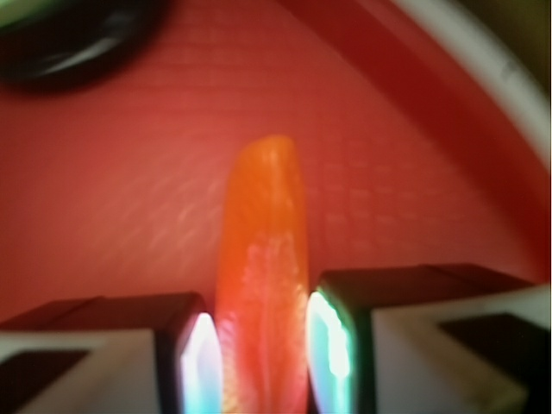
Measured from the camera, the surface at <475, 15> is 0.11 m away.
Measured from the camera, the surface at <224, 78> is 0.10 m away.
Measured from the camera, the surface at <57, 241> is 0.09 m away.
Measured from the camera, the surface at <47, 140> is 0.10 m away.
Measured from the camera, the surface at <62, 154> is 0.10 m away.
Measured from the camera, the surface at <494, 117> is 0.09 m away.
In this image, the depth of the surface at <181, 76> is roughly 0.10 m.
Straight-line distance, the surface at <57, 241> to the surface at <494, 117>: 0.15 m.
